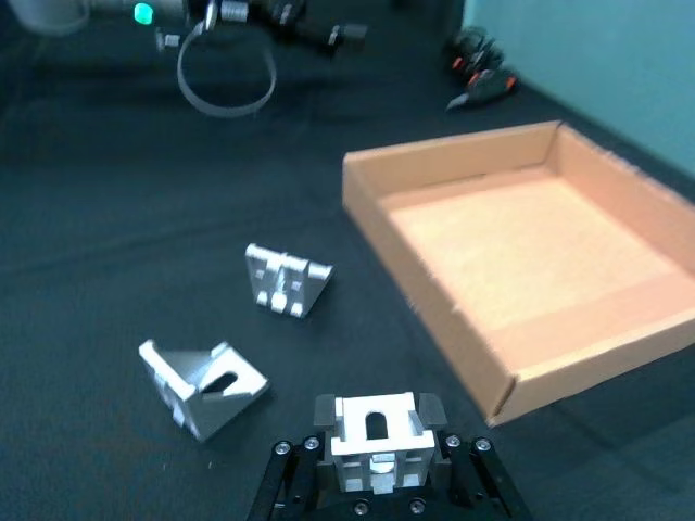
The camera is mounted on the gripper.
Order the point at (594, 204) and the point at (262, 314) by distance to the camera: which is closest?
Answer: the point at (262, 314)
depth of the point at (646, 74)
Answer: 68.1 cm
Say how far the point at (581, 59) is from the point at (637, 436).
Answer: 80.0 cm
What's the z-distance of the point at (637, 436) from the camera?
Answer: 20.5 cm
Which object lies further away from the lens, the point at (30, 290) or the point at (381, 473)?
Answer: the point at (30, 290)
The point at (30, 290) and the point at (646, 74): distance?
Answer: 85.8 cm
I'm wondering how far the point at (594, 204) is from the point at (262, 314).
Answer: 28.2 cm
